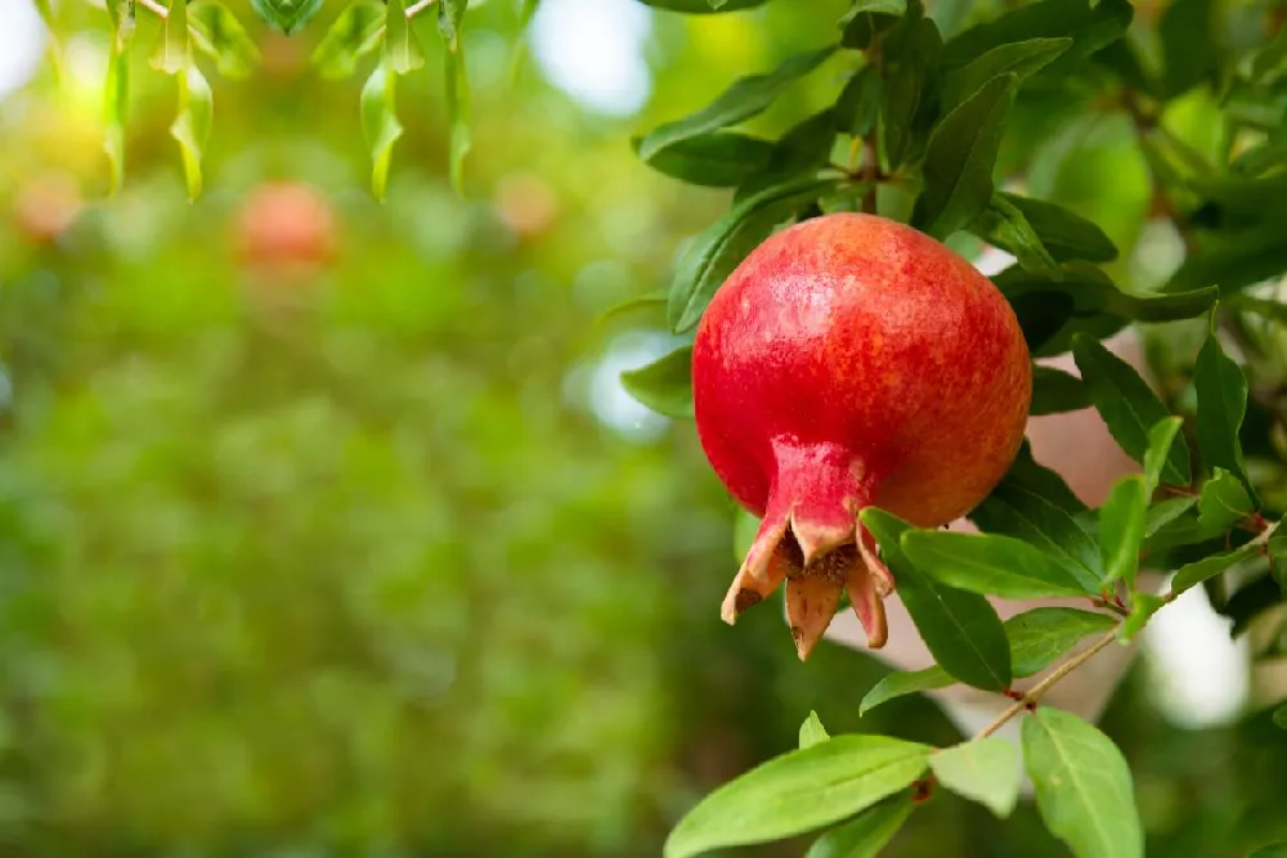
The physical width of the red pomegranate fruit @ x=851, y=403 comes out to 7.5 centimeters.
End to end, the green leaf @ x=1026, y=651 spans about 6.1 centimeters.
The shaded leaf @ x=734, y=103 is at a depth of 54.8 centimeters.
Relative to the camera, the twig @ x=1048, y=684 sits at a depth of 45.3 centimeters.
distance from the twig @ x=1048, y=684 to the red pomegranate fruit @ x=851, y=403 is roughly 7.5 centimeters
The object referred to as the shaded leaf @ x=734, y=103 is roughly 5.9 centimeters long.
